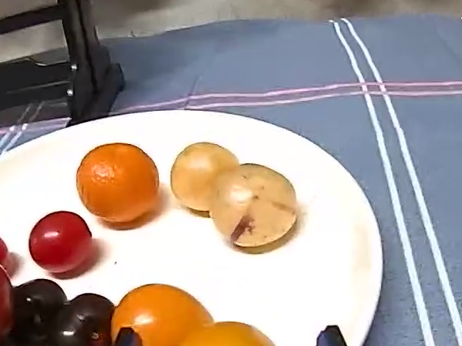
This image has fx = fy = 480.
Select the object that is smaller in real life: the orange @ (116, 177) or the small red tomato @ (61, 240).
the small red tomato

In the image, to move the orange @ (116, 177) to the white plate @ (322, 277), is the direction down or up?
down

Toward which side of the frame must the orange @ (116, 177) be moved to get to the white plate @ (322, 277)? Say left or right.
right

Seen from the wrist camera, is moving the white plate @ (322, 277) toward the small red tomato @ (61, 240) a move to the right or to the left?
left

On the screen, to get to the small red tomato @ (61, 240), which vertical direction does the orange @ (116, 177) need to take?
down

